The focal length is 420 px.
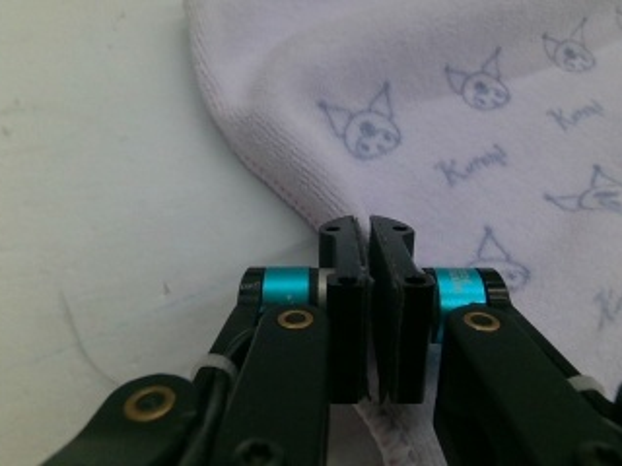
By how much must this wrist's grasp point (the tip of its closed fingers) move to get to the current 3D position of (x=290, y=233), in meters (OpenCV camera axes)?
(-0.018, -0.007, 0.001)

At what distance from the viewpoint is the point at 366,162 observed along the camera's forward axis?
0.399 feet

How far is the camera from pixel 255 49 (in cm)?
14.0

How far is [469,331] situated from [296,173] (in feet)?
0.19

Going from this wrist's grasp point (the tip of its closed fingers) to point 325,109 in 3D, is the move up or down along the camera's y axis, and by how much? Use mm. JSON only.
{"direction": "up", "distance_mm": 44}

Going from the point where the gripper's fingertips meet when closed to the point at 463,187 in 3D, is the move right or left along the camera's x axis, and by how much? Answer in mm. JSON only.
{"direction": "right", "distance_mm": 33}

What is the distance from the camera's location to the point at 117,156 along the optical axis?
0.13 meters

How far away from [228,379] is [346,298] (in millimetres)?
25

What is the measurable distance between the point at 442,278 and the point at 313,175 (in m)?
0.04

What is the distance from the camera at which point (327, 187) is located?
104 millimetres

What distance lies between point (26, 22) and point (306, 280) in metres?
0.15

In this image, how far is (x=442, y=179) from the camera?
0.12 metres

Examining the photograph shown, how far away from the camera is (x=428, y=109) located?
0.14 meters

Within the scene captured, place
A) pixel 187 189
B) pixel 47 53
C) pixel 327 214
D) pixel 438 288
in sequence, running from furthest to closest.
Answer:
pixel 47 53, pixel 187 189, pixel 327 214, pixel 438 288

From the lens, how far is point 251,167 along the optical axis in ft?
0.38

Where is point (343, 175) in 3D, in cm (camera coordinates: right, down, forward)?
(0.8, -1.5, 11.0)

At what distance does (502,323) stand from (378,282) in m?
0.02

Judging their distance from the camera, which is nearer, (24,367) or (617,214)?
(24,367)

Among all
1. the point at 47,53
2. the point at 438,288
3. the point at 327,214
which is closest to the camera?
the point at 438,288

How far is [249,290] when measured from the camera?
8.0 centimetres

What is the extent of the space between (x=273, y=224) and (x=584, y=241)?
0.289ft

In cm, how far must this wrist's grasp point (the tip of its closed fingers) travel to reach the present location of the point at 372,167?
2.8

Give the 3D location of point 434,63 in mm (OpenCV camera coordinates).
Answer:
(44, -60, 148)

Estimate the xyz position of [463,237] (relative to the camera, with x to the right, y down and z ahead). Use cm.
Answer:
(4.0, 0.1, 11.0)

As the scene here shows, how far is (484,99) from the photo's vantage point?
0.508 ft

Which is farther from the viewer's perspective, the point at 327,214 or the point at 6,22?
the point at 6,22

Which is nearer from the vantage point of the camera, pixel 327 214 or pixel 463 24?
pixel 327 214
